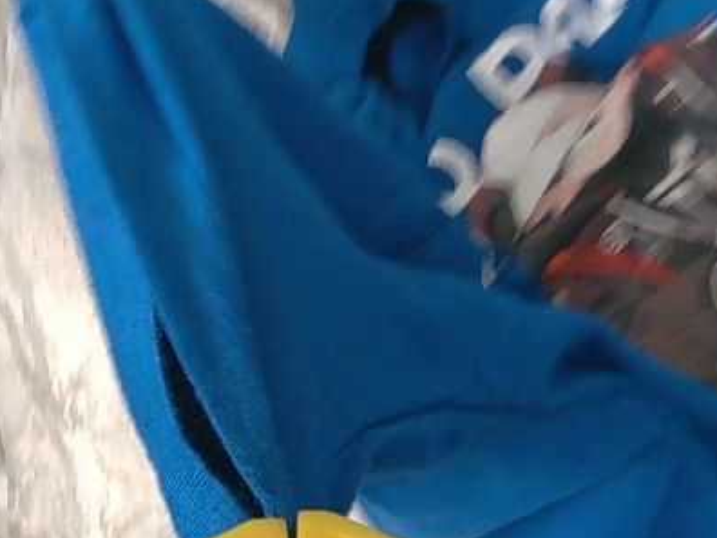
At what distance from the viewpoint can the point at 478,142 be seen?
297 millimetres

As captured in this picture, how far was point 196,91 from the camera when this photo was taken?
0.140m

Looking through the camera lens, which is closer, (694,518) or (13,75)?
(694,518)

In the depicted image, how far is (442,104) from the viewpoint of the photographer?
0.301 metres

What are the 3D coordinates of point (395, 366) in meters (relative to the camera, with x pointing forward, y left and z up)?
(0.170, -0.008, -0.023)

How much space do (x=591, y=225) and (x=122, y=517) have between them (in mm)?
250

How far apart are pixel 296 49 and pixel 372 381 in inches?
9.48

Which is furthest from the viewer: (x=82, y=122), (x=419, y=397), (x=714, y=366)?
(x=714, y=366)

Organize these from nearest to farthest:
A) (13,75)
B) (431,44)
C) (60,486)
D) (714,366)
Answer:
(714,366) → (431,44) → (60,486) → (13,75)

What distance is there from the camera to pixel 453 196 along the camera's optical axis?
295 mm

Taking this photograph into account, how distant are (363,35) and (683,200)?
147mm

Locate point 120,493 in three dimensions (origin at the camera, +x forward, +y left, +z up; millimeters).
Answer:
(336, 118, -111)

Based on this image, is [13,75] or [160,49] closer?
[160,49]

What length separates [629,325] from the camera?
0.272m

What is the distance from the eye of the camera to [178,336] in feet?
0.352

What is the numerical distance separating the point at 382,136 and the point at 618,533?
0.172m

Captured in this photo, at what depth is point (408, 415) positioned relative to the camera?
172 mm

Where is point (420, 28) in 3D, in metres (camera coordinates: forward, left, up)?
(0.310, -0.026, 0.103)

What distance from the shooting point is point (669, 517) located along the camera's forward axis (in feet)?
0.768

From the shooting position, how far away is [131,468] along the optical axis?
1.112ft

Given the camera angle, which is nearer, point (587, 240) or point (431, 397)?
point (431, 397)

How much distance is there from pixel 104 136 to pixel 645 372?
196 mm
